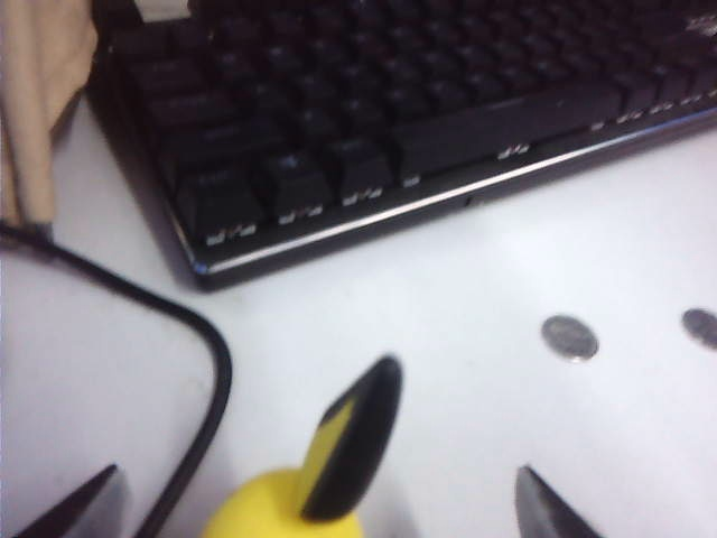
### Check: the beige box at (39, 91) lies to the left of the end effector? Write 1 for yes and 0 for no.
1

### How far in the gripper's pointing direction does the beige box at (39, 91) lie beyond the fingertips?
3.7 inches or so.

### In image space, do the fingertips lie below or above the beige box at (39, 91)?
The fingertips appear below the beige box at (39, 91) in the picture.

